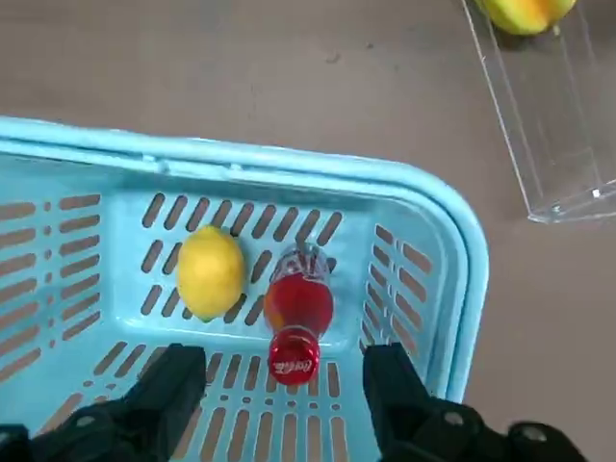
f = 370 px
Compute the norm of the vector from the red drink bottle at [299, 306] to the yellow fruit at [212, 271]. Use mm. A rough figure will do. 107
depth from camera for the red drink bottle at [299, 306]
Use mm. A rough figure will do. 248
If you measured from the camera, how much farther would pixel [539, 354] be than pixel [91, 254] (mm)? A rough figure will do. 62
